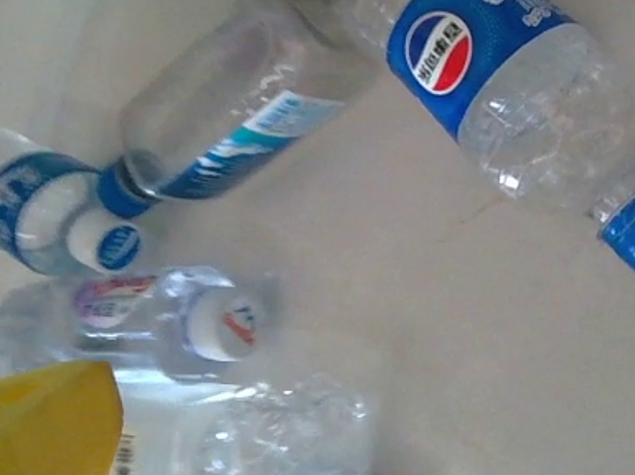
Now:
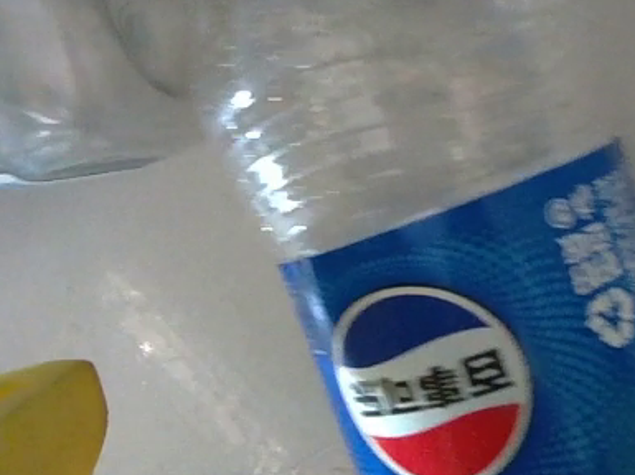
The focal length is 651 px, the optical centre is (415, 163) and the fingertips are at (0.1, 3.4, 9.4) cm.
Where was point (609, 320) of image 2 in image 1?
out of view
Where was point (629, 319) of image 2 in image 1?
out of view
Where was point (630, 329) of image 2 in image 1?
out of view
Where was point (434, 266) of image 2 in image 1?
[423, 6]
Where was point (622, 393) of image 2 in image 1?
[505, 17]
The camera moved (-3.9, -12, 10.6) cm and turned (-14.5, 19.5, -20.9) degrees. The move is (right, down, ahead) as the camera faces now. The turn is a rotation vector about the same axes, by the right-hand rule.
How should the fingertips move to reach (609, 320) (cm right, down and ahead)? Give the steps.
Match in image 1: out of view, so can't triangulate
Depth ≈ 7.9 cm
Right of the camera = (x − centre x) × depth / focal length = (609 − 415) × 7.9 / 651 = 2.4 cm
Down from the camera = (y − centre y) × depth / focal length = (320 − 163) × 7.9 / 651 = 1.9 cm
From the fingertips = (right, down, depth) − fingertips = (2.4, 1.9, 7.9) − (0.1, 3.4, 9.4) = (2.3, -1.5, -1.5) cm
Between the fingers? no
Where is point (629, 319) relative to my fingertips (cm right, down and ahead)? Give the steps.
Match in image 1: out of view, so can't triangulate
Depth ≈ 8.0 cm
Right of the camera = (x − centre x) × depth / focal length = (629 − 415) × 8.0 / 651 = 2.6 cm
Down from the camera = (y − centre y) × depth / focal length = (319 − 163) × 8.0 / 651 = 1.9 cm
From the fingertips = (right, down, depth) − fingertips = (2.6, 1.9, 8.0) − (0.1, 3.4, 9.4) = (2.5, -1.5, -1.4) cm
Between the fingers? no
